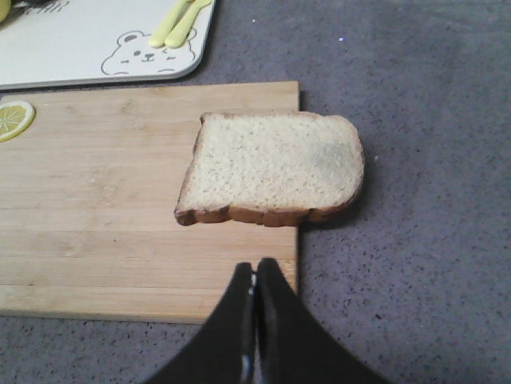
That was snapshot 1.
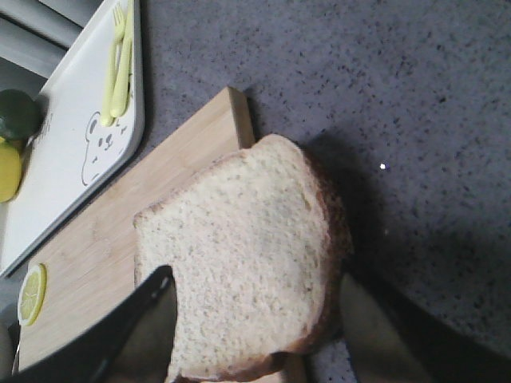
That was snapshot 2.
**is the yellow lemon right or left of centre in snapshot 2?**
left

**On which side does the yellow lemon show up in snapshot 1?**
left

